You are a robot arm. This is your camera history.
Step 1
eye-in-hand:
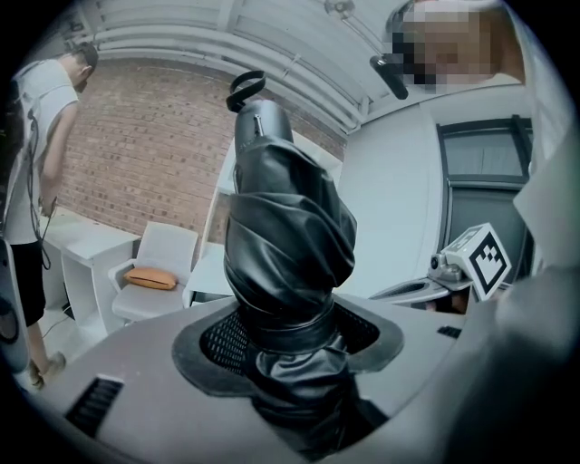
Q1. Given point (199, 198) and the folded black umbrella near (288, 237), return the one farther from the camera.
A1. My answer is point (199, 198).

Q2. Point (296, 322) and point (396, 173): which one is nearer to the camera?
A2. Point (296, 322) is closest.

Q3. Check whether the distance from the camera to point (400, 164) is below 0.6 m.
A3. no

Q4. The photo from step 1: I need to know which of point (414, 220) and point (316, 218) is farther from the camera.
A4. Point (414, 220) lies farther out.

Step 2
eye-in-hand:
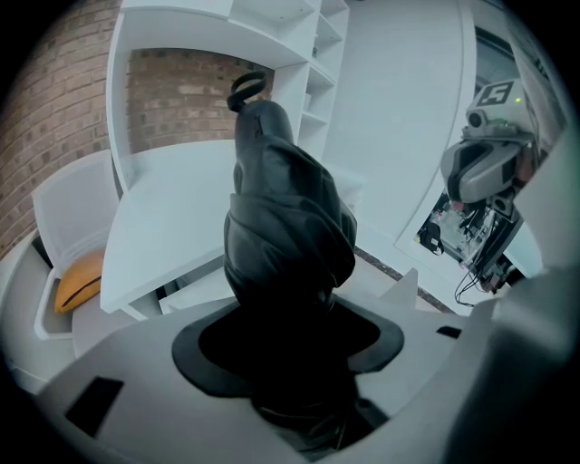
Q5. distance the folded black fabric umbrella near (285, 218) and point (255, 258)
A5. The distance is about 0.029 m.

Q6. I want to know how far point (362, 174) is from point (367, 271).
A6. I'd say 0.875 m.

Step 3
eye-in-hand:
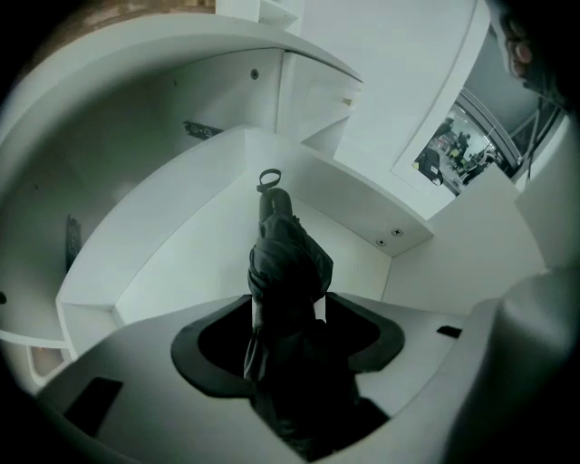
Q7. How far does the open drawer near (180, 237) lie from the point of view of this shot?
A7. Depth: 0.162 m.

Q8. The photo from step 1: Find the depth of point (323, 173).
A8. It's 0.080 m away.

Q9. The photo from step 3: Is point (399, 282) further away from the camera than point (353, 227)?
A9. no

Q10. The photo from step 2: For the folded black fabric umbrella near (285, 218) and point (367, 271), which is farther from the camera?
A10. Point (367, 271), I'd say.

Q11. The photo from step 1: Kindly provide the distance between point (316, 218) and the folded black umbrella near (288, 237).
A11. Around 0.018 m.

